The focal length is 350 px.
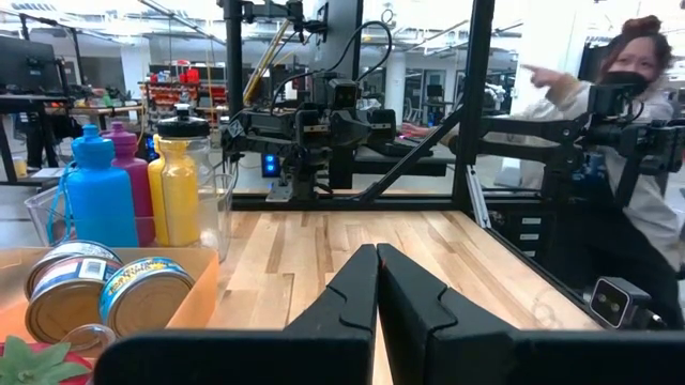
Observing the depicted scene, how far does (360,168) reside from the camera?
1127 mm

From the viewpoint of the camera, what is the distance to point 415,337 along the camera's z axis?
0.07m

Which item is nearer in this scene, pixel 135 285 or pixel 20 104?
pixel 135 285

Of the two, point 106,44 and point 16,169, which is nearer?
point 16,169

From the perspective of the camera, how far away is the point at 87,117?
4.29 meters

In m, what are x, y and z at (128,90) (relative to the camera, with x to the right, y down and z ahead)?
(-2.961, -1.440, 4.704)

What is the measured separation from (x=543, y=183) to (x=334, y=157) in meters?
0.59

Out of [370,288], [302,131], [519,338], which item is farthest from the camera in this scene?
[302,131]

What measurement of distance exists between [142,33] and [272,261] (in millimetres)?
5225

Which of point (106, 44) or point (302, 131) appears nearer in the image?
point (302, 131)

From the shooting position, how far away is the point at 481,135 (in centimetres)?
77.1

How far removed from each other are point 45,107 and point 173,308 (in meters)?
4.73

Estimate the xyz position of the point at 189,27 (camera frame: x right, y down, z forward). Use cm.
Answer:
(-200.6, -217.5, 444.2)

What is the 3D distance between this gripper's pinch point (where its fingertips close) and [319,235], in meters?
0.54

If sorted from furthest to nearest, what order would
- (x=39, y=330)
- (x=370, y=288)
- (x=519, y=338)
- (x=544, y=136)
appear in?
(x=544, y=136), (x=39, y=330), (x=370, y=288), (x=519, y=338)

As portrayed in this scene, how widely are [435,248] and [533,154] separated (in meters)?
0.38

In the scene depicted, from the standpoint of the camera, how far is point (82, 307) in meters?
0.32

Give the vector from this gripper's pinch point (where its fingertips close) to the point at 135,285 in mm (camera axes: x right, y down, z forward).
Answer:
(-205, 64, 209)

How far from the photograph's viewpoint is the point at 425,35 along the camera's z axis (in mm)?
4418

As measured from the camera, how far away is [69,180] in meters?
0.45

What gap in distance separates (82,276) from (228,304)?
0.513ft

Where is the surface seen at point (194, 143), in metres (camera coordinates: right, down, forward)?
(-0.214, -0.073, 0.489)

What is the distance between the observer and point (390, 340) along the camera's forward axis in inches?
3.40

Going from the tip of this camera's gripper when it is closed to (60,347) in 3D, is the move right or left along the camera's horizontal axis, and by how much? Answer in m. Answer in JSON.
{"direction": "left", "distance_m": 0.163}

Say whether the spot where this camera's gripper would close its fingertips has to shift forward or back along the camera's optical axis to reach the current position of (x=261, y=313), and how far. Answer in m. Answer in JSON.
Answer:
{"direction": "forward", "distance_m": 0.298}

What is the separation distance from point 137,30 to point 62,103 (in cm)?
136.5

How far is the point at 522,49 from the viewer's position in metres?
4.12
